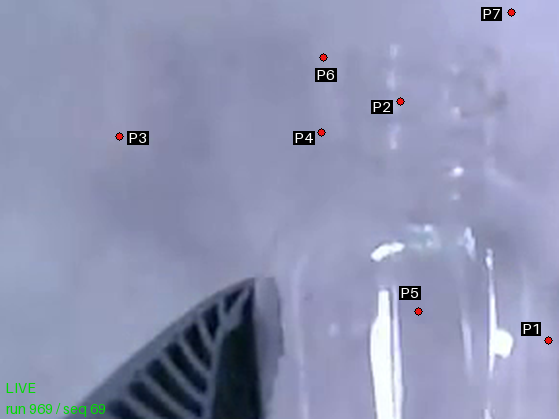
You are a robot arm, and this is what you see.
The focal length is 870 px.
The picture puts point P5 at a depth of 0.139m.
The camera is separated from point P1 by 0.139m.
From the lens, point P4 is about 0.135m away.
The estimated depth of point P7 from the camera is 0.131m.
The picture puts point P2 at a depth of 0.134m.
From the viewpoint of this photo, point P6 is 0.133m away.
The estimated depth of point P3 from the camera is 0.135m.
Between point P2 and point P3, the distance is 0.043m.
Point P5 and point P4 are 0.032m apart.
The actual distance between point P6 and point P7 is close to 0.030m.
